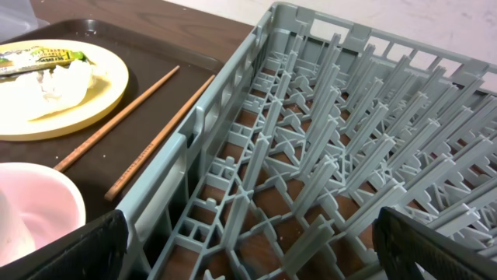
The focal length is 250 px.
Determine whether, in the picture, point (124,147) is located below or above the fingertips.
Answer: Above
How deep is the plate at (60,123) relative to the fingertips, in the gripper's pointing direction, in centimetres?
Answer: 18.4 cm
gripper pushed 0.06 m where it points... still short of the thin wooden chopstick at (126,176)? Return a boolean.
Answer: True
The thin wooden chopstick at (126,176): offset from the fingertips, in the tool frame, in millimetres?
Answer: Left: 117 mm, down: 64 mm, forward: 135 mm
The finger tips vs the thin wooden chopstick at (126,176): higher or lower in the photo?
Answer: Lower
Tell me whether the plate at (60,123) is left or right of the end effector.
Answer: Left
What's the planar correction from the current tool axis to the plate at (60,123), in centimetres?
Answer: Left: 20.6 cm, down: 2.8 cm
